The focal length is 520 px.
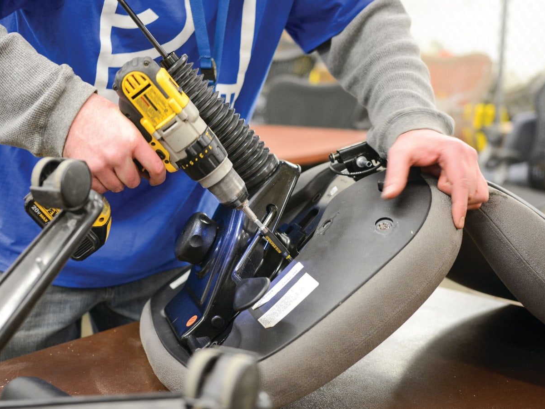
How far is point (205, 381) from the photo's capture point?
307 mm

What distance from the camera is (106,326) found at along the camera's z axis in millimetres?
935

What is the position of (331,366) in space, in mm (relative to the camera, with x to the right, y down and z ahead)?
(56, 154, 502)

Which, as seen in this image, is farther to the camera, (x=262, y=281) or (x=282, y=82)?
(x=282, y=82)

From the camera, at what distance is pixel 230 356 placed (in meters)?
0.31

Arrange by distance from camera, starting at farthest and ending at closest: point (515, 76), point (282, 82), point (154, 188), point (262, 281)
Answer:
point (515, 76) → point (282, 82) → point (154, 188) → point (262, 281)

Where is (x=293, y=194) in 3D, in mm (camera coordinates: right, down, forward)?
(29, -14, 752)

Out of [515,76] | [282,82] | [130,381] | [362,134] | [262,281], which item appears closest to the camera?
[262,281]

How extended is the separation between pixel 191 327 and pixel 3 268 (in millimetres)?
374

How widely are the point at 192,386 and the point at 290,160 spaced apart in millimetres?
1543

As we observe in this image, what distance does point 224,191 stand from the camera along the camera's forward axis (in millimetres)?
624

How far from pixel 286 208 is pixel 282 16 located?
1.05 feet

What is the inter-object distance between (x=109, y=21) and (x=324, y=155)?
1.38m

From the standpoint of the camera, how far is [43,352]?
0.69m

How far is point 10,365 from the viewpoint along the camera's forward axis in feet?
2.11

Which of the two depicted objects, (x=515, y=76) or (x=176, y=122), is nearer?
(x=176, y=122)

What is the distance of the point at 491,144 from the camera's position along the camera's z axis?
328 cm

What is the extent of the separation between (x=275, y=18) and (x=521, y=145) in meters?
2.82

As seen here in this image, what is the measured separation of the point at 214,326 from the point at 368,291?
200 mm

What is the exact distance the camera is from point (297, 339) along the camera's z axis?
502 mm

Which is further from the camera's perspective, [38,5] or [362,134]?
[362,134]

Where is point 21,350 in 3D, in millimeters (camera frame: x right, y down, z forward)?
(-402, 233, 820)

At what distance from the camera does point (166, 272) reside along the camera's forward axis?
91cm
